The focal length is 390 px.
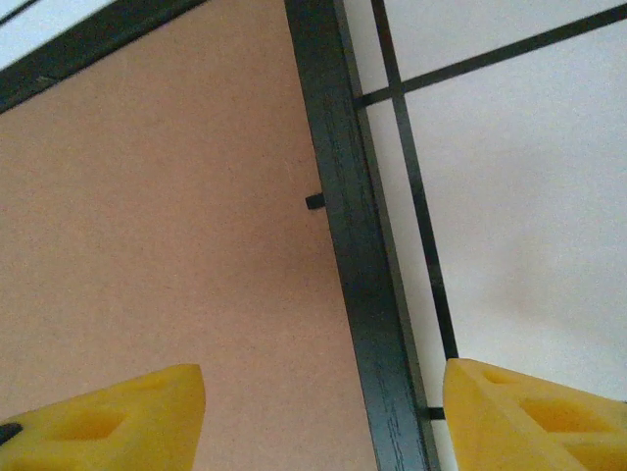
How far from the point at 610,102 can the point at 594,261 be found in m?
0.041

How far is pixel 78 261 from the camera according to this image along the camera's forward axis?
174 millimetres

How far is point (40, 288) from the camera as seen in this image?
18.7 cm

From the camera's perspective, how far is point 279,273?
5.26 inches

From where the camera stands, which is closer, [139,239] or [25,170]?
[139,239]

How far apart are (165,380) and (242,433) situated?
75 mm

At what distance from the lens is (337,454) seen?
127 mm

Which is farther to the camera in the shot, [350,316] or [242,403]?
[242,403]

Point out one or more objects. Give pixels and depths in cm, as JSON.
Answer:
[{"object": "board", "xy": [147, 216], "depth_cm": 15.6}]

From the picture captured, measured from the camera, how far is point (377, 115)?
122 mm

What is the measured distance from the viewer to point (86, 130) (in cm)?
16.9

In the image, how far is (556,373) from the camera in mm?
105

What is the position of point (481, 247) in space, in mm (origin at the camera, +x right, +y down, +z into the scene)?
(49, 2, 112)

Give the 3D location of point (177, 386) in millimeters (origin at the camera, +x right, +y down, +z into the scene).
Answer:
(-28, 30, 79)

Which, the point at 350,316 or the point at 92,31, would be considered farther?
the point at 92,31

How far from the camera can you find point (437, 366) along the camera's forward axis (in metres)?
0.117

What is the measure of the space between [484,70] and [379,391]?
9.7 cm

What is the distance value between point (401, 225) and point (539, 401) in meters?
0.063
